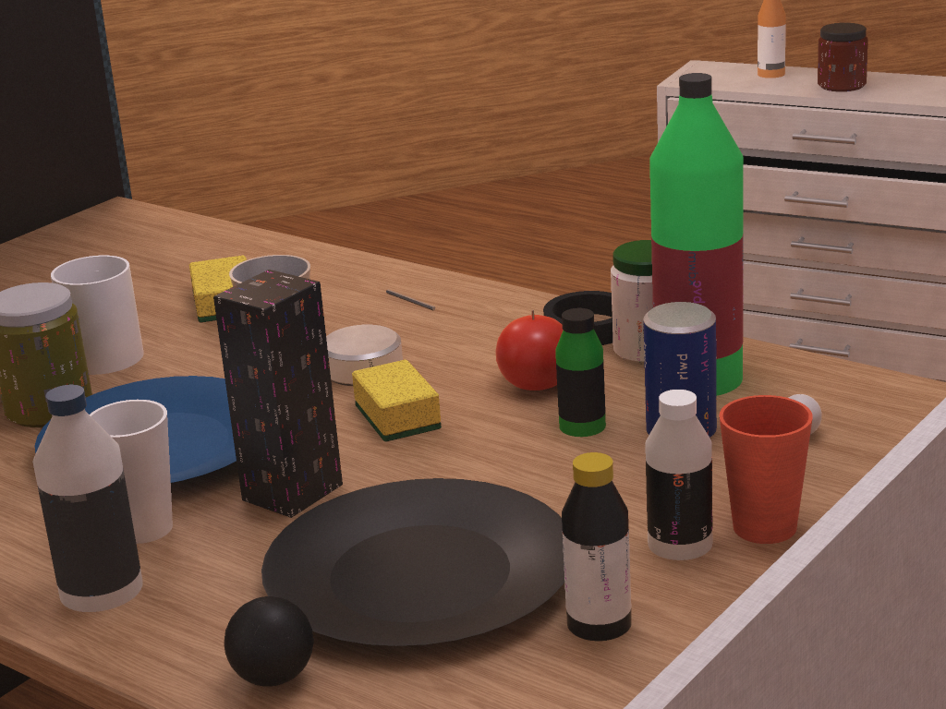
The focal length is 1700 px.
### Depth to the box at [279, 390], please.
1.46 metres

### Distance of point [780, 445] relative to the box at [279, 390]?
0.43 metres

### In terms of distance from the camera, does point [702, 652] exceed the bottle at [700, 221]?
no

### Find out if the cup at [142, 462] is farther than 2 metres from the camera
no

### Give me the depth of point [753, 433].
1.44 metres

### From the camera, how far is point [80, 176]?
2.28 metres

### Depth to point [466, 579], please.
1.39 metres

